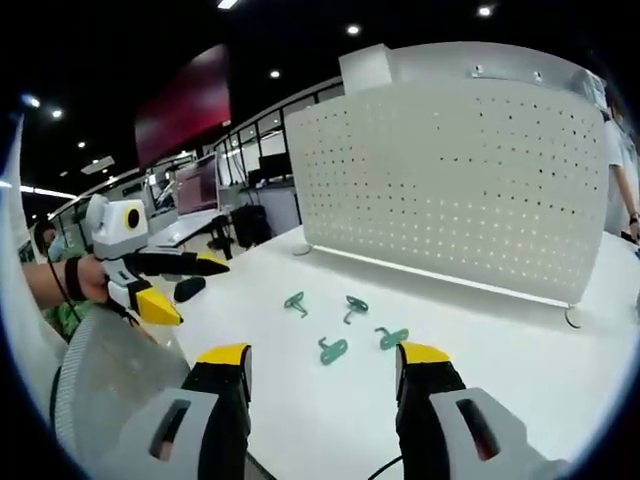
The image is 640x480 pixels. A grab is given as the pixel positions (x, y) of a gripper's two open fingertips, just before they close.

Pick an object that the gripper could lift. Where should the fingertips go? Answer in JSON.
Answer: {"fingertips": [[314, 367], [351, 340]]}

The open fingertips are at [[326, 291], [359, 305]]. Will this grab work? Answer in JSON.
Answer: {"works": false, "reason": "finger_hits_object"}

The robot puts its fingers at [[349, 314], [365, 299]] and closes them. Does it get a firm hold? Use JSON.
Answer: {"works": true}

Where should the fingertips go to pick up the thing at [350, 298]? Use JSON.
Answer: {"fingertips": [[339, 299], [376, 313]]}

